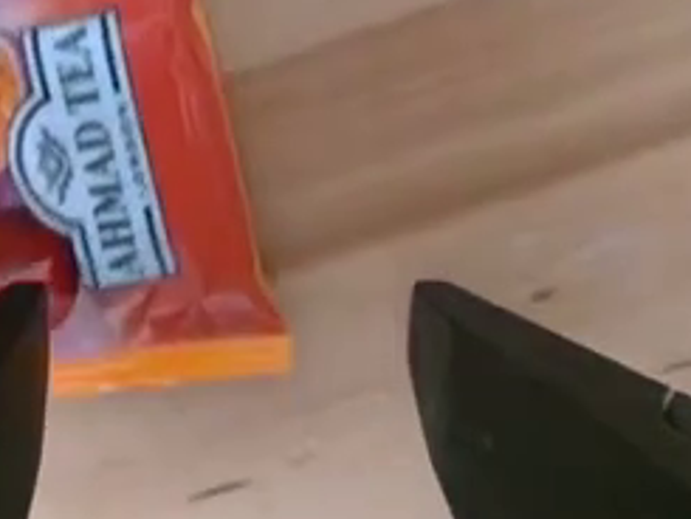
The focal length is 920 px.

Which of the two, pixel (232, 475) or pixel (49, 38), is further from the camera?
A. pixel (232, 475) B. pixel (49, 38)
A
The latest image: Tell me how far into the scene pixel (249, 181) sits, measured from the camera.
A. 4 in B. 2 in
A
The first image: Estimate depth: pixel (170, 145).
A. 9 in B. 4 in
B
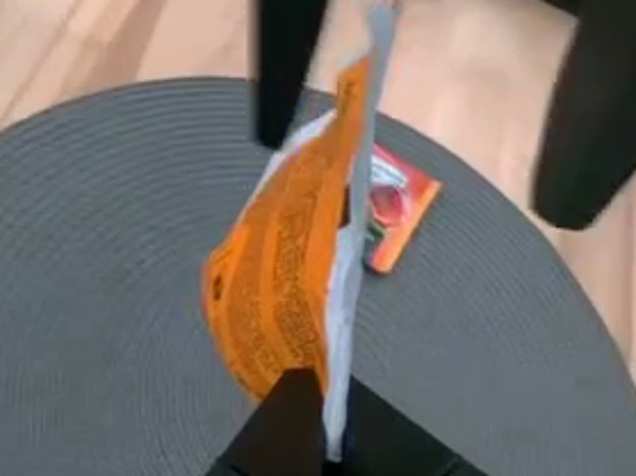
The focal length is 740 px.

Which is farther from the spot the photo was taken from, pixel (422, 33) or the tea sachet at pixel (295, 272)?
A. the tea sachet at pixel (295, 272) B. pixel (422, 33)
B
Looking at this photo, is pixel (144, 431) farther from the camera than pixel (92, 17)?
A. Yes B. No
B
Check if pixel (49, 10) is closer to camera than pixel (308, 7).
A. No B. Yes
A
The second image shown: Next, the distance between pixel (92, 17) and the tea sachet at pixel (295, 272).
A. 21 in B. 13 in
B
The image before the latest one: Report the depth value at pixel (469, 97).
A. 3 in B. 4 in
B
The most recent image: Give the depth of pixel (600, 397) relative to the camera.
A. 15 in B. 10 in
A
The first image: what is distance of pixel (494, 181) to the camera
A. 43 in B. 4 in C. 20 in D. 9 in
B
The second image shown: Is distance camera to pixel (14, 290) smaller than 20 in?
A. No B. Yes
B
